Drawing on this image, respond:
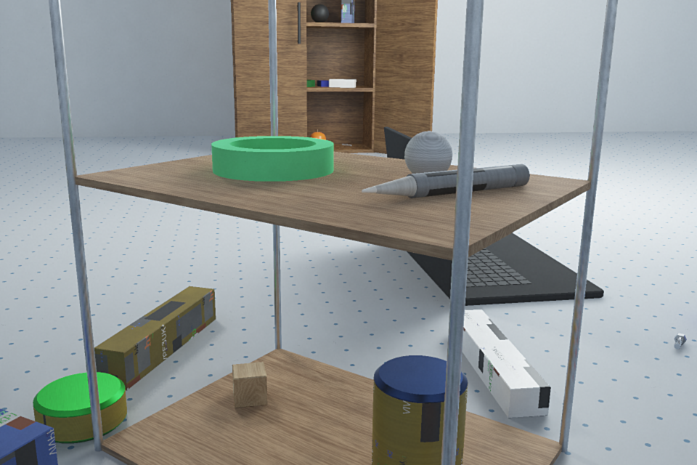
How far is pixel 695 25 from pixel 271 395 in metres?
3.326

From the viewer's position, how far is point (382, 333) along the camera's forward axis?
875 millimetres

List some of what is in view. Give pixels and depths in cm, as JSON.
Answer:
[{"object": "box", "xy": [504, 368], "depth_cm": 70.6}, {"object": "can", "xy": [75, 408], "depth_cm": 61.4}]

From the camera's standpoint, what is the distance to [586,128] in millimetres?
3269

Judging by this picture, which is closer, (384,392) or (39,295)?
(384,392)

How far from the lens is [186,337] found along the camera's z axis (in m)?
0.837

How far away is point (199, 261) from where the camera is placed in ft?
3.834

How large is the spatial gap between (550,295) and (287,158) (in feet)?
1.987

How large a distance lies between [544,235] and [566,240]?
1.98 inches

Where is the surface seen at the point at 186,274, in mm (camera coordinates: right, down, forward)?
(-273, 70, 1099)

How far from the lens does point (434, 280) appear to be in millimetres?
1068

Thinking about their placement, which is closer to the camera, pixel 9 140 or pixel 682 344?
pixel 682 344

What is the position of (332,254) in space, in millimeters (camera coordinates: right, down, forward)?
(-30, 41, 1216)

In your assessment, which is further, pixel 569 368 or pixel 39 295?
pixel 39 295

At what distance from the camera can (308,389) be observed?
0.711 m

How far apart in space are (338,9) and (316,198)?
86.33 inches

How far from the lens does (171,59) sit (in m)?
2.840

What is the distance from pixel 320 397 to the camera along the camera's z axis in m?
0.696
